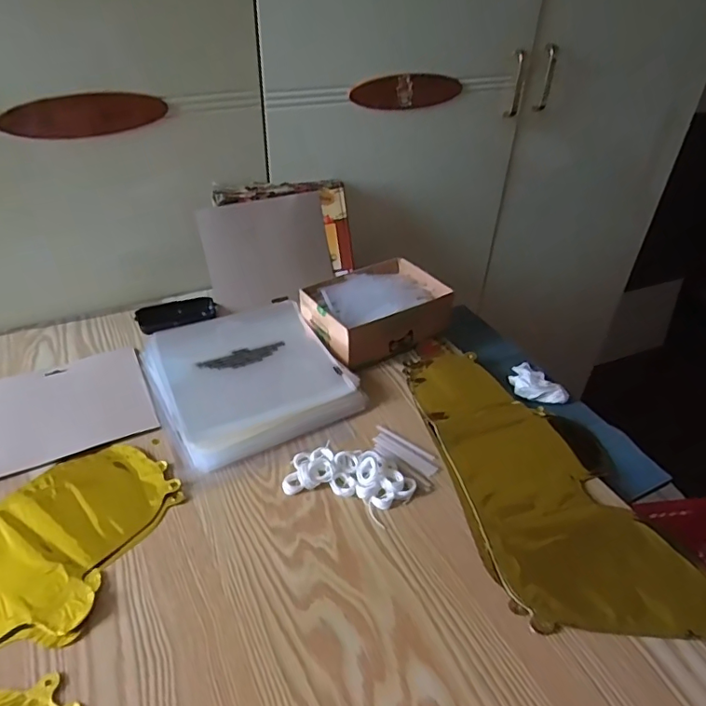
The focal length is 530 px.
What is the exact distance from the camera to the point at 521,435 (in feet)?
2.013

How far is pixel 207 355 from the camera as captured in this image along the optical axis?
27.25 inches

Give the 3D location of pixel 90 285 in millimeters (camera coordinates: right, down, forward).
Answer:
(-396, -102, 794)

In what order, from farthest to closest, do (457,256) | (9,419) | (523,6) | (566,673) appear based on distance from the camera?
(457,256), (523,6), (9,419), (566,673)

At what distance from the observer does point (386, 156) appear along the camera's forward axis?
1.046m

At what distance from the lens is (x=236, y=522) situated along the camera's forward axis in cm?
52.5

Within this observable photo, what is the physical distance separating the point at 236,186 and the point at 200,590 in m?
0.581

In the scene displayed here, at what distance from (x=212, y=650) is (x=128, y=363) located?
0.403 meters

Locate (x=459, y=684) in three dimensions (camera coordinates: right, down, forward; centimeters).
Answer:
(8.4, 26.1, 41.4)

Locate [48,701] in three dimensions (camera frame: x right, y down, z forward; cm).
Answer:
(-22.8, 26.1, 39.3)

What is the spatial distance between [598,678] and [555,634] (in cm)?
4.1

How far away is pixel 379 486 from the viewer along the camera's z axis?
54.9 centimetres

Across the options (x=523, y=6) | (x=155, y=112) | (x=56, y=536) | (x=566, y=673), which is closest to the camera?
(x=566, y=673)

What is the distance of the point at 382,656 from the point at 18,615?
0.309m

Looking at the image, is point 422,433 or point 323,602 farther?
point 422,433

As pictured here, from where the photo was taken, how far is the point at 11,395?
656mm

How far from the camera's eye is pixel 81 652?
42.4 centimetres

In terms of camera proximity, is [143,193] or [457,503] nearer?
[457,503]

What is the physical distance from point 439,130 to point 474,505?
741 mm

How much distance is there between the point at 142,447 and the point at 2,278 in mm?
349

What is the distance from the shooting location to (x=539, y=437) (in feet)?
2.011

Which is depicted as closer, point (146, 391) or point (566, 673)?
point (566, 673)

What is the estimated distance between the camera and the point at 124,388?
66.5 centimetres
